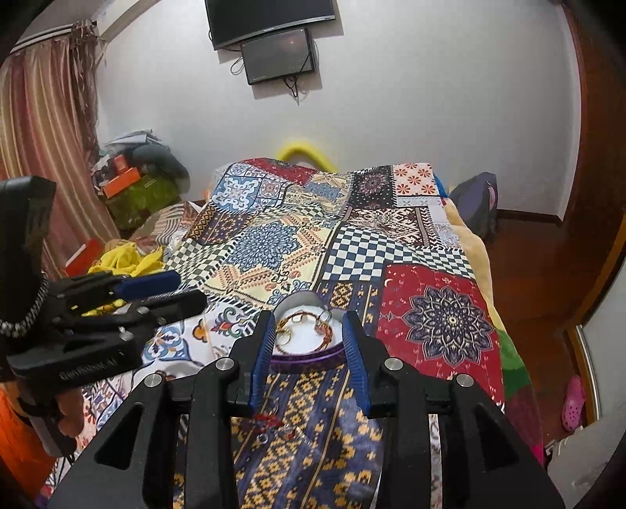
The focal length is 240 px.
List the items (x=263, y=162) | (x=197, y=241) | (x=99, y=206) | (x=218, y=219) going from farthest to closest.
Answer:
(x=99, y=206)
(x=263, y=162)
(x=218, y=219)
(x=197, y=241)

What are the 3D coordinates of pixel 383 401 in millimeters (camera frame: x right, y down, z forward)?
(25, 45, 64)

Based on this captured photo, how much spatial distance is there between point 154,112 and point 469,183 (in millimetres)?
2207

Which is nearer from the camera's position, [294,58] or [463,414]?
[463,414]

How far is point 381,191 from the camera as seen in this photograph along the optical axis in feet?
2.170

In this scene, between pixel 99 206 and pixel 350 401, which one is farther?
pixel 99 206

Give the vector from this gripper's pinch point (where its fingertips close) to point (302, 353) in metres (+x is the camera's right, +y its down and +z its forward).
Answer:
(-0.004, 0.058, 0.102)

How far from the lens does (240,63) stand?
1.064 m

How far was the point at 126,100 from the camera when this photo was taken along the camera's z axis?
4.039 feet

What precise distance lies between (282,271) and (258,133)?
1307mm

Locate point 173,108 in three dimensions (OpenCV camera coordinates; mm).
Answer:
(-938, -1072, 1290)

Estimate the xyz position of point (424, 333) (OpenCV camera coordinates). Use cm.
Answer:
(13.2, 8.2, 23.7)

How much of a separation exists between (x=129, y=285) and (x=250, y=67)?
1.418 m

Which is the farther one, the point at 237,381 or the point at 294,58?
the point at 294,58

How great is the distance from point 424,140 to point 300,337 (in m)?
1.391

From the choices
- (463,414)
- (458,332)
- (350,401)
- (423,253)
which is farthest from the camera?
(423,253)

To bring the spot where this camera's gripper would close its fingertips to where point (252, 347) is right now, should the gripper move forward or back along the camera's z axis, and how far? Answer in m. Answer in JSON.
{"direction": "back", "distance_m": 0.039}

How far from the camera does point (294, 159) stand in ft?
4.613

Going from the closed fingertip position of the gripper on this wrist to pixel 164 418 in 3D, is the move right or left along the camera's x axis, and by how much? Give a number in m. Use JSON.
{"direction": "left", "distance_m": 0.045}

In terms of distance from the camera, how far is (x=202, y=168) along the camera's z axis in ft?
5.201

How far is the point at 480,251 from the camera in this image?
416 millimetres

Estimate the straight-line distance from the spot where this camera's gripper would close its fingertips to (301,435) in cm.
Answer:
13.3

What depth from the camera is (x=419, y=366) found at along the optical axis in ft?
0.684

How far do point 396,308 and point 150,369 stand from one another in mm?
304

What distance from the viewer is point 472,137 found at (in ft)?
3.454

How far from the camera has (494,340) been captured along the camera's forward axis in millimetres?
207
